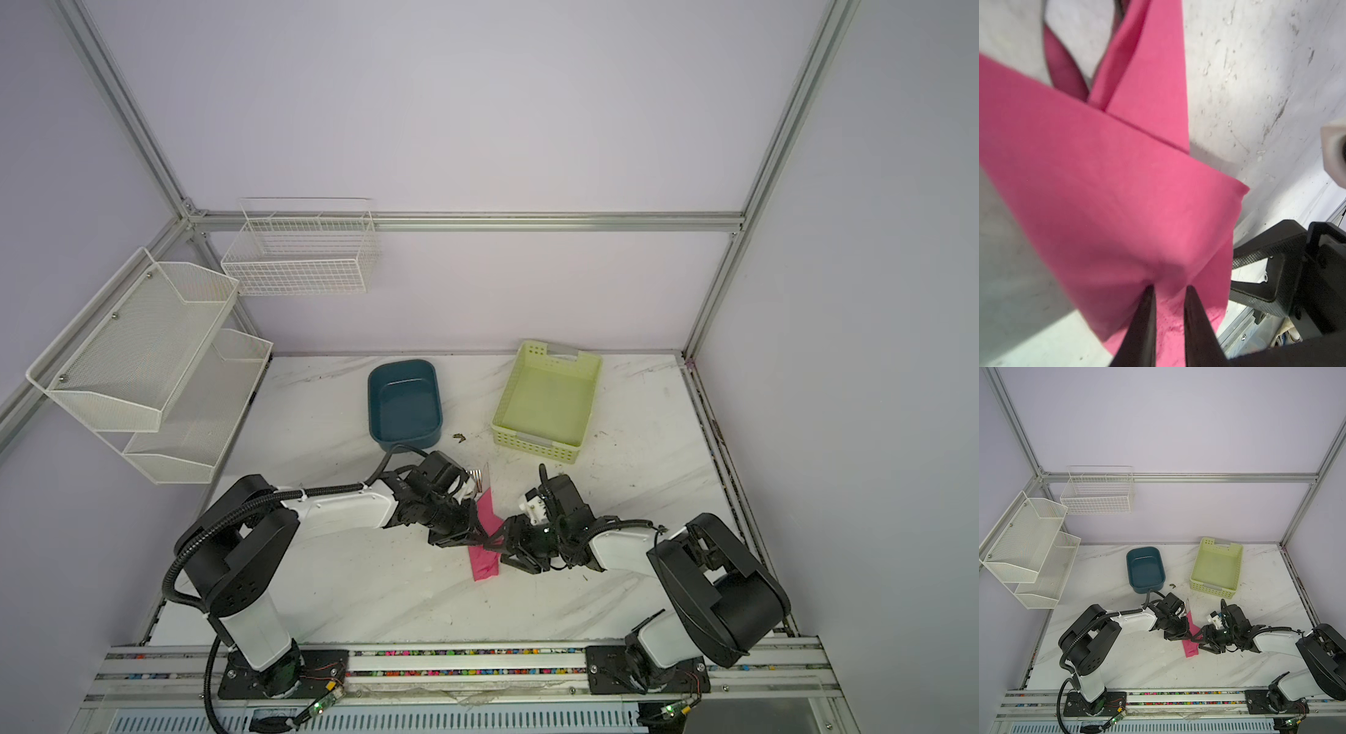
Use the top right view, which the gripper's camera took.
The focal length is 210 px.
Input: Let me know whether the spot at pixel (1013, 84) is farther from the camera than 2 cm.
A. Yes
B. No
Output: A
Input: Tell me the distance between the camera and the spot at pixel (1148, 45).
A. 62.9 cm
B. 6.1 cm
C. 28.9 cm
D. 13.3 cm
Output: B
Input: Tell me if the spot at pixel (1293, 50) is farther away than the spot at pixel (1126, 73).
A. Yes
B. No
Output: A
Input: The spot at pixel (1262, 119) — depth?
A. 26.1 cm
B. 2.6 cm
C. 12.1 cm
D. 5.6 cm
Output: C
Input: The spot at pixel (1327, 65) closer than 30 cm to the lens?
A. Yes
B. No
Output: A
